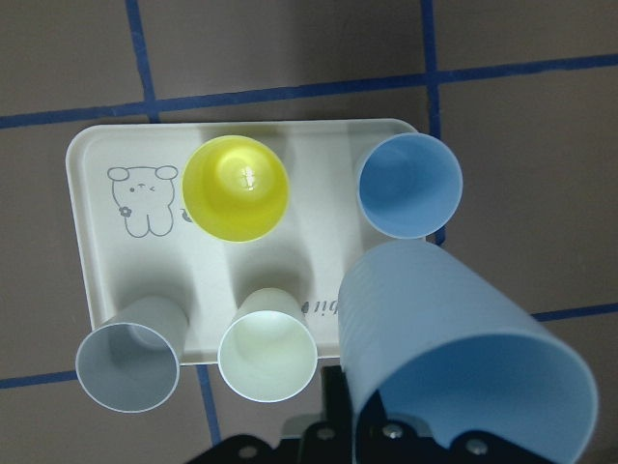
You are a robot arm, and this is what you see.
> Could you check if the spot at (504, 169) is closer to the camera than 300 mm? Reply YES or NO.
NO
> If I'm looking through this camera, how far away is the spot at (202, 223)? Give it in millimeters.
319 mm
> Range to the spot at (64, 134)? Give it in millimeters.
375 mm
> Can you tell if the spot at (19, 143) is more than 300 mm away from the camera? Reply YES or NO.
YES
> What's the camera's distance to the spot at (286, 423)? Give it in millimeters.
122 mm
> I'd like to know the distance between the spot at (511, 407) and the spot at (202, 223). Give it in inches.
8.9 in
